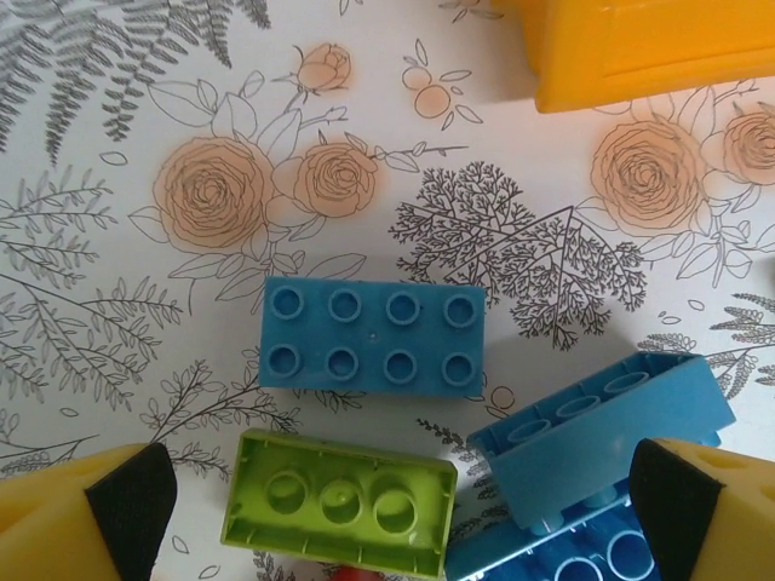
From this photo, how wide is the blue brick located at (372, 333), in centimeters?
Maybe 3.1 centimeters.
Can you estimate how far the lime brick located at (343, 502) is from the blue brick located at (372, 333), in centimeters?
Estimated: 5.2 centimeters.
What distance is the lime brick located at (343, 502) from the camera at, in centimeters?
I'd estimate 13.9 centimeters.
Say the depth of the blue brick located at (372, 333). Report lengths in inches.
Looks like 5.2 inches.
